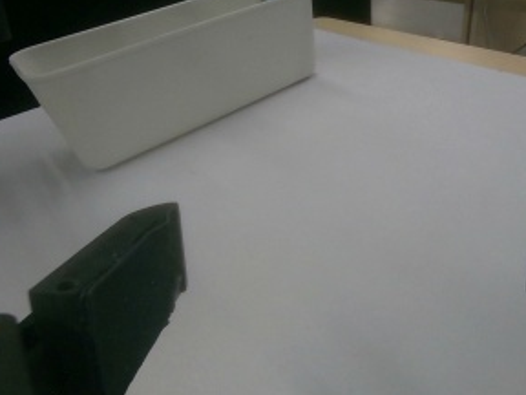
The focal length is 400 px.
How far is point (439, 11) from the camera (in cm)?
249.0
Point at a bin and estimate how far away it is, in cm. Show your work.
Pixel: (179, 64)
Edge pixels: (49, 113), (312, 31)
Span in pixels = √((312 − 49)² + (113 − 31)²) = 275 px
Physical span ≈ 26.0 cm
Depth = focal length × physical span / span in pixels = 400 × 26.0 / 275 = 37.8 cm
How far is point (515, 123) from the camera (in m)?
0.339
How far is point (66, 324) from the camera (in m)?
0.058
